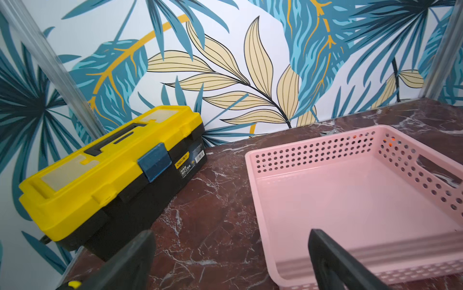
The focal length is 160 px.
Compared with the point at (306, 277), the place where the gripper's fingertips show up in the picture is higher.
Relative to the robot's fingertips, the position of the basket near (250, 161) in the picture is higher.
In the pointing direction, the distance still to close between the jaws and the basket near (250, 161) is 9.9 inches.
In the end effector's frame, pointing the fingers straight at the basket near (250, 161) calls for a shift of 1.7 inches right and 4.4 inches down.
